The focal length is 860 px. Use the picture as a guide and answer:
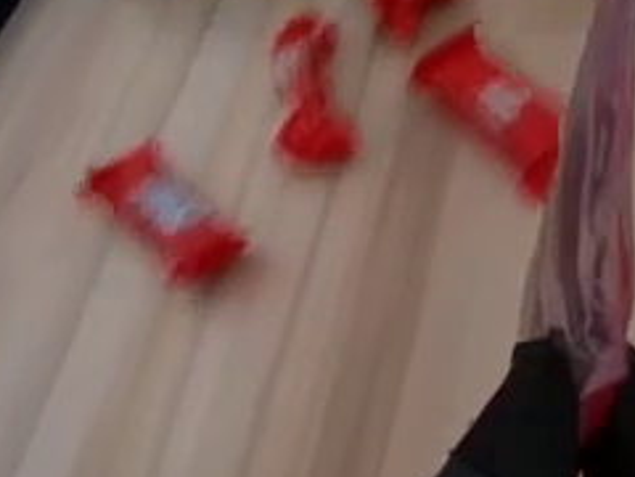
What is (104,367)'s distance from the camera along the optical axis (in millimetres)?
351

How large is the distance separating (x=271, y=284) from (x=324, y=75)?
0.327 feet

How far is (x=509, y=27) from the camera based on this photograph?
0.373 m

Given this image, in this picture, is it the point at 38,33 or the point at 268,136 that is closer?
the point at 268,136

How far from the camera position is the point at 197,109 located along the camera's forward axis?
0.414m

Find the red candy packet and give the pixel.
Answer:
(593, 147)

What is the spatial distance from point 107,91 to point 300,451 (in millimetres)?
226

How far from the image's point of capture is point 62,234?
15.74 inches

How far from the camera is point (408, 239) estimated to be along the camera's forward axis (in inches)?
12.98

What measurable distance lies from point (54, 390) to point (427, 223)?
6.18 inches

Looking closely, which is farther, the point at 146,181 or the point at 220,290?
the point at 146,181

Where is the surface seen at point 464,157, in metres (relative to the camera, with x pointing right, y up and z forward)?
(0.059, 0.033, 0.342)

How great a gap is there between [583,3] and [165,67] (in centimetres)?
20.5

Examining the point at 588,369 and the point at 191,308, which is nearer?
the point at 588,369

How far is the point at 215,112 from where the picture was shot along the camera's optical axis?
1.339 feet

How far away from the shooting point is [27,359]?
36.6 cm

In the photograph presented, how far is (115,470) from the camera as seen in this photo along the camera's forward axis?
0.322m

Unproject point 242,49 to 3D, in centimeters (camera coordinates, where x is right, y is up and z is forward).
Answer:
(-3.5, 9.2, 42.8)
